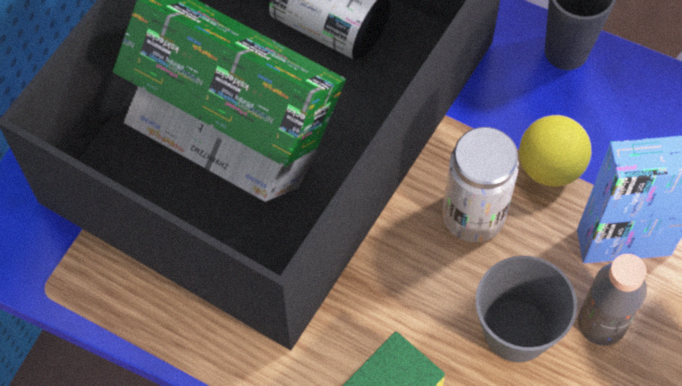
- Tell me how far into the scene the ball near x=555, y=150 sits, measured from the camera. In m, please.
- Approx. 1.3 m.
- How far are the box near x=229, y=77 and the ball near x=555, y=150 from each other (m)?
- Approx. 0.3 m.
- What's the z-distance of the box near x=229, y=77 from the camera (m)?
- Approx. 1.2 m.
